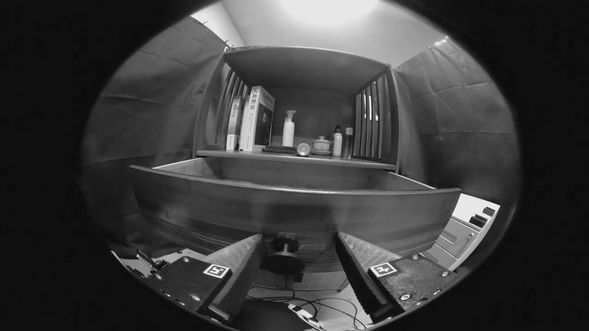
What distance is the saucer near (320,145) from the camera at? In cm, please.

~56.4 cm

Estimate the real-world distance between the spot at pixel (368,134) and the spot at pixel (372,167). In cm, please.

~24.6 cm

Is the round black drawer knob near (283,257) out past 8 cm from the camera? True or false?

true

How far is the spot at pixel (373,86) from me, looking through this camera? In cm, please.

~43.6 cm

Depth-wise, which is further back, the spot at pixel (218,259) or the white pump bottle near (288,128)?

the white pump bottle near (288,128)

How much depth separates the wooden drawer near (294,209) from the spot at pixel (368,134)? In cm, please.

~37.7 cm

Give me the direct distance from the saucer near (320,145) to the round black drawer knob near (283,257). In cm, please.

~50.2 cm

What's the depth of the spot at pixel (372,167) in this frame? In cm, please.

~34.7 cm

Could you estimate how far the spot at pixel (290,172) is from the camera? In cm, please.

~46.0 cm

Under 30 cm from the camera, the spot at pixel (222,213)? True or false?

true

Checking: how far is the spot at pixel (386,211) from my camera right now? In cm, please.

~14.8 cm

